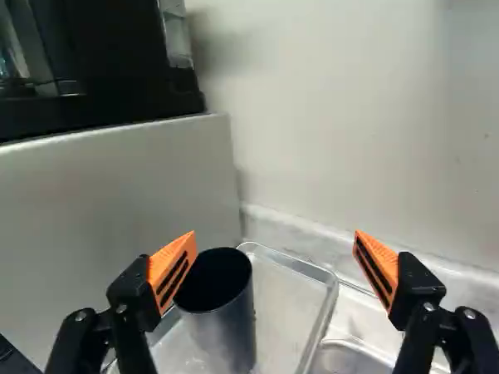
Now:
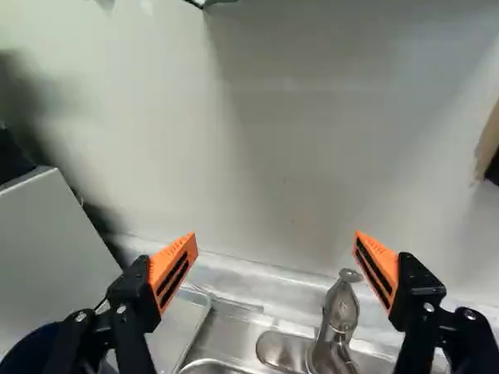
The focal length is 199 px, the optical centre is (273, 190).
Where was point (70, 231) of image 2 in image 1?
[222, 176]
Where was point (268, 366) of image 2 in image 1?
hidden
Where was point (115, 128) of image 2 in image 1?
[283, 79]
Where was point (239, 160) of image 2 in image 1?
[429, 106]
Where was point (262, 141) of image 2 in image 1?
[475, 79]
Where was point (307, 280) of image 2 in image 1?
[476, 274]
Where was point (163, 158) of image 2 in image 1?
[326, 110]
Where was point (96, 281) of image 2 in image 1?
[225, 234]
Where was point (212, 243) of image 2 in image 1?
[344, 215]
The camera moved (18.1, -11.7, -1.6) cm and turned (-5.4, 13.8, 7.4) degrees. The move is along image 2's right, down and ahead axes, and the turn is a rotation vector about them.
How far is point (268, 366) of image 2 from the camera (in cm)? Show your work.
In image 1: hidden, so can't triangulate
Depth by eye ~ 35.3 cm
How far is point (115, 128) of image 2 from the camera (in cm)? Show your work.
In image 1: (283, 79)
Lens distortion: small
Without the rotation = (283, 79) rotated by (5.4, -13.8, -7.4) degrees = (217, 52)
Parallax in x = 217 - 115 = 102 px
Pixels from centre = 217 - 273 = -56 px
Depth = (focal length * move right - pixels from centre * move ahead) / parallax = (199 * 18.1 - (-56) * (-1.6)) / 102 = (3601.9 - 89.6) / 102 = 3512.3 / 102 = 34.4 cm
